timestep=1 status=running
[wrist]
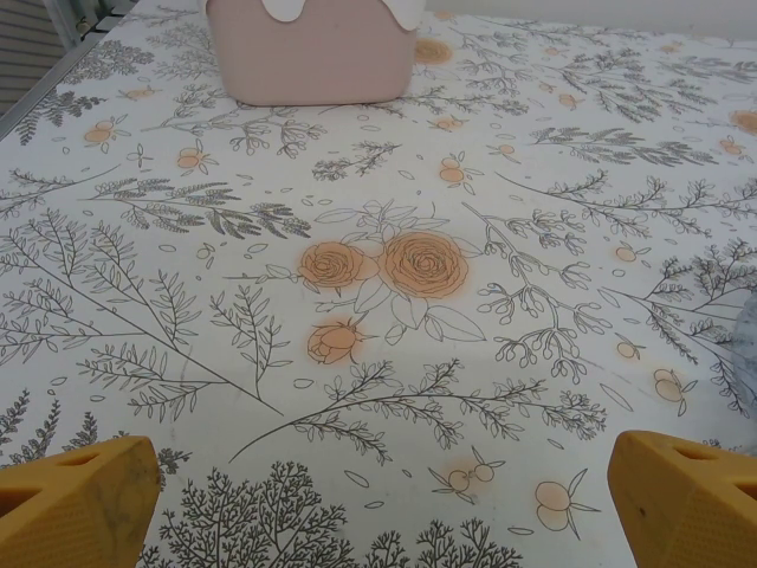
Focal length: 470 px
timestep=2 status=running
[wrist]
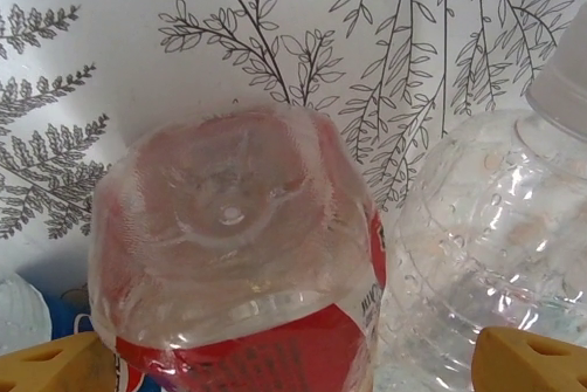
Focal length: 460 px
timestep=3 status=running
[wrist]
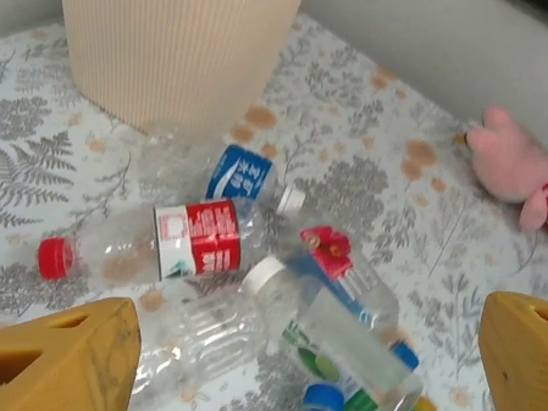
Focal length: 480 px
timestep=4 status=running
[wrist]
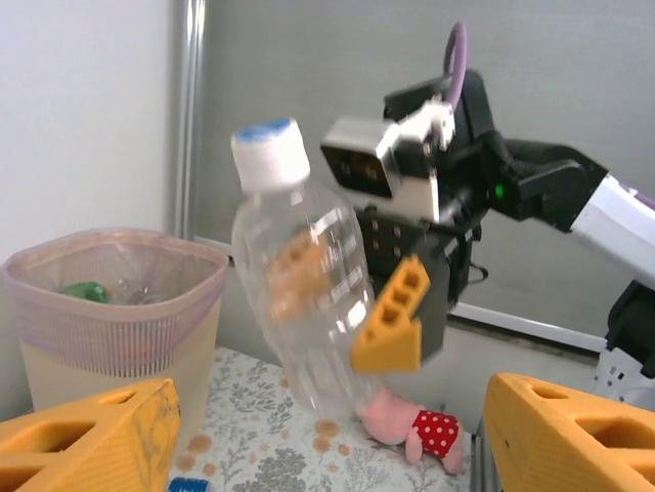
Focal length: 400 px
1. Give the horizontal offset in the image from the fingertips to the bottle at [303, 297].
Left 1.2 centimeters
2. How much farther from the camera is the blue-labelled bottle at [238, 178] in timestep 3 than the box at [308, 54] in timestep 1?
19.6 centimeters
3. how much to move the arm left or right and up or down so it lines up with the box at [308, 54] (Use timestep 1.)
Left 4.0 centimeters, then up 7.7 centimeters
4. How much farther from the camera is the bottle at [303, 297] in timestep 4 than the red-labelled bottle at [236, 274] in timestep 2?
10.8 centimeters
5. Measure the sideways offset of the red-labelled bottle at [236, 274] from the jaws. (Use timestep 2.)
Left 1.0 centimeters
